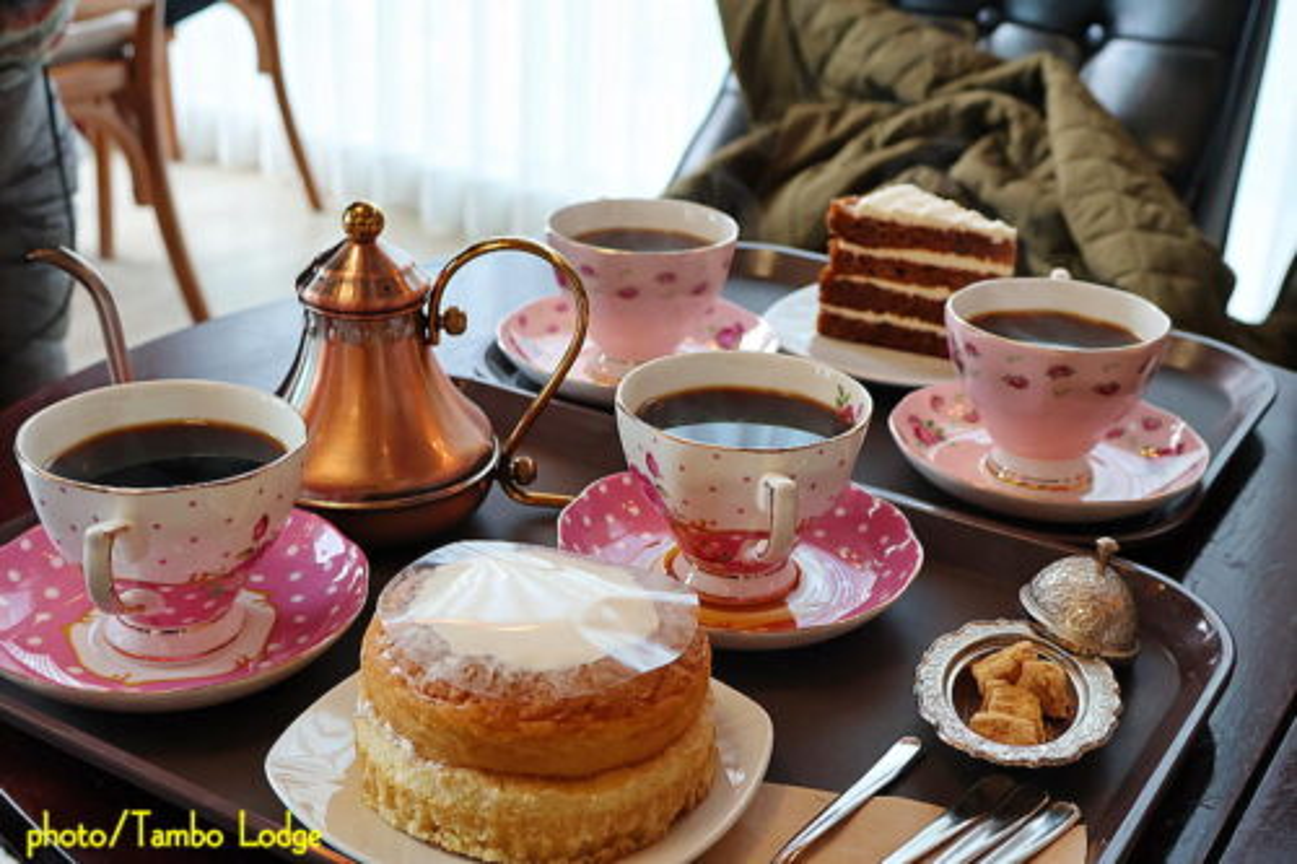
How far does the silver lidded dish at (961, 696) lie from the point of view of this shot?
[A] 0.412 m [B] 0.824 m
B

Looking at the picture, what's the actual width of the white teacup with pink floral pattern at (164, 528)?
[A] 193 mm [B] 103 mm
B

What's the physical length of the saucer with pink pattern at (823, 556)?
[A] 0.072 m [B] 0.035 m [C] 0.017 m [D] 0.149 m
D

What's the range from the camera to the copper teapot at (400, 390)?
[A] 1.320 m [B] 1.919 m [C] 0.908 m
C

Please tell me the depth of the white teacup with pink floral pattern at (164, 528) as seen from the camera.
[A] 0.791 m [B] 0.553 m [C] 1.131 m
A

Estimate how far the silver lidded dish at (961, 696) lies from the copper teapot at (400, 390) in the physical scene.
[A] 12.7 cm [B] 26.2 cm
B

